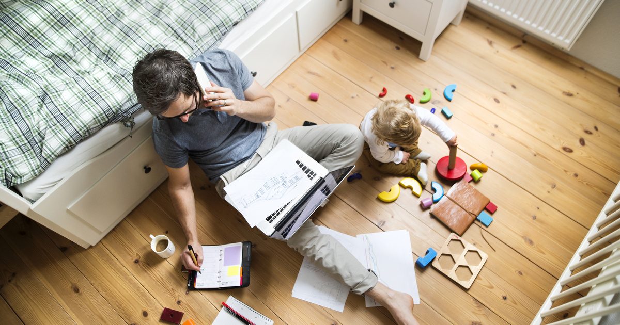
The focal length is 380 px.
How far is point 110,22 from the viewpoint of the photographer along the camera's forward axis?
59.1 inches

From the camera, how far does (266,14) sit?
68.2 inches

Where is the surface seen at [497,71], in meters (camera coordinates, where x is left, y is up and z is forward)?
(-0.99, 0.48, 2.01)

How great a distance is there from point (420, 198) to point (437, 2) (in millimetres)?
930

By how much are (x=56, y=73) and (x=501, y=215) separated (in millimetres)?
1833

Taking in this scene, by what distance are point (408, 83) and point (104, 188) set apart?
58.9 inches

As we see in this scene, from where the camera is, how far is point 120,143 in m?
1.43

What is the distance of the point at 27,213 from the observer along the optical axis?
128 cm

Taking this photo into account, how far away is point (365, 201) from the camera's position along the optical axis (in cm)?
170

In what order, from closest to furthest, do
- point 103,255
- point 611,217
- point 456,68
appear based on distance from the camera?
1. point 611,217
2. point 103,255
3. point 456,68

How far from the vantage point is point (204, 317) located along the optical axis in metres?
1.49

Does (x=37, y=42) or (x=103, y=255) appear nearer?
(x=37, y=42)

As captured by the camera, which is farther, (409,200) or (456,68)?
(456,68)

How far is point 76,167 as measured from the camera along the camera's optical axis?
1343mm

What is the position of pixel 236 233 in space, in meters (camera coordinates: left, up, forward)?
(0.32, -0.31, 1.65)

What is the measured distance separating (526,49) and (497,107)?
0.46 metres

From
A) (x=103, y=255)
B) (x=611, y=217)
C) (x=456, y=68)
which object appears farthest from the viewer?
(x=456, y=68)

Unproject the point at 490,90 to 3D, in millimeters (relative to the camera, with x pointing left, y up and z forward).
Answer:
(-919, 367, 1946)

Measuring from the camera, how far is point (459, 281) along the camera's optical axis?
1.50m

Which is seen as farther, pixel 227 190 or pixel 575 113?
pixel 575 113

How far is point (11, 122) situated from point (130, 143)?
14.4 inches

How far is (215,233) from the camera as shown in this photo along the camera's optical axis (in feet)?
5.44

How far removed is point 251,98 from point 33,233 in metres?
1.18
